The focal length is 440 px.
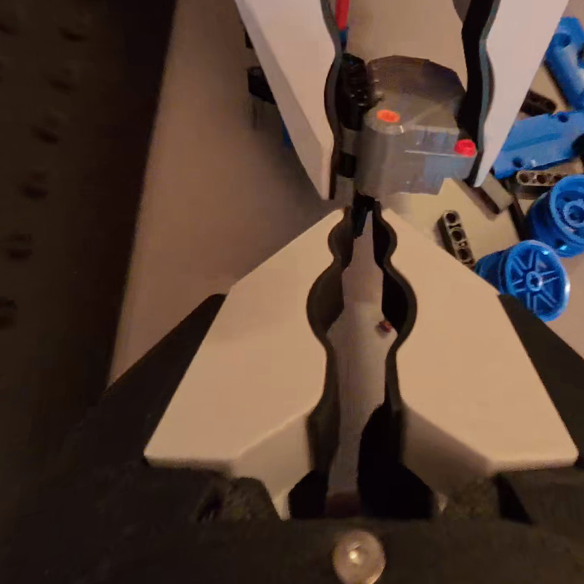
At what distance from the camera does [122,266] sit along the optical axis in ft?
0.56

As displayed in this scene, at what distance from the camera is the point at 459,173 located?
120mm

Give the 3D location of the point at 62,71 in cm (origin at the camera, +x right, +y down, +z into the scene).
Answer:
(-8.1, -8.3, 17.2)

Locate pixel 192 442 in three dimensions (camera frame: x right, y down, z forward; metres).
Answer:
(-0.013, 0.021, 0.071)

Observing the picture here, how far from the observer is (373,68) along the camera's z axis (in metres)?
0.13

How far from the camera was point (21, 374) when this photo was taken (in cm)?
15.1

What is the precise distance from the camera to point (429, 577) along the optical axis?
4.9 centimetres

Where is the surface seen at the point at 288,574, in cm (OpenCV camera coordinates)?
(0.1, 3.0, 5.2)

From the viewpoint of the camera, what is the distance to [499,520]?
56mm

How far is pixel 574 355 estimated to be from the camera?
0.07 metres

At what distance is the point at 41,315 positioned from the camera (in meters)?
0.15

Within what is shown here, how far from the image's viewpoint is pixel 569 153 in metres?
0.18
